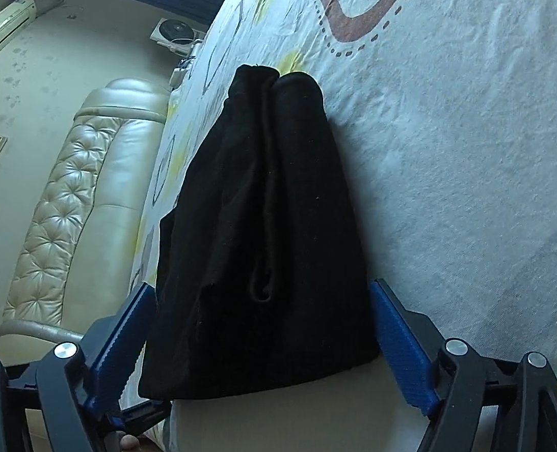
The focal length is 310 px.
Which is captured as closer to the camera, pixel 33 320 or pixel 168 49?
pixel 33 320

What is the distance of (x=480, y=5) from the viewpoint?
3.46 inches

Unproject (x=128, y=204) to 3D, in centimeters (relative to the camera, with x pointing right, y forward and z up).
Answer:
(-67.1, 128.8, 9.0)

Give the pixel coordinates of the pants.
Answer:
[258,193]

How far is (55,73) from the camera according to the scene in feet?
5.654

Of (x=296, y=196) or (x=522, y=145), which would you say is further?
(x=296, y=196)

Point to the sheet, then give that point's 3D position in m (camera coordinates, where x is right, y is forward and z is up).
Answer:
[486, 115], at (0.075, 0.089, 0.038)

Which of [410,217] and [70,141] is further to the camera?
[70,141]

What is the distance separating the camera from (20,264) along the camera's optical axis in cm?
100.9

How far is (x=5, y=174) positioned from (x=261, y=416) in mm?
1957

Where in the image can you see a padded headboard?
[79,208]

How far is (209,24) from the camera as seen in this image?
2516 millimetres

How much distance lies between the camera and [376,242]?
13.0cm

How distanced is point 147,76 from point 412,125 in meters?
2.613

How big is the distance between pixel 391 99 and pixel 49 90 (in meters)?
2.448

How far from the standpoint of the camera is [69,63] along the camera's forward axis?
182.5cm

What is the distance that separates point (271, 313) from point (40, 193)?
6.002ft

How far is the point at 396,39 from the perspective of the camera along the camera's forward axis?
137 millimetres

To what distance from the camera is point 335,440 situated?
0.115 meters

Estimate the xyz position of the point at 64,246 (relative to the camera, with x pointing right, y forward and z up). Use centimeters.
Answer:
(-90.7, 110.5, -10.5)
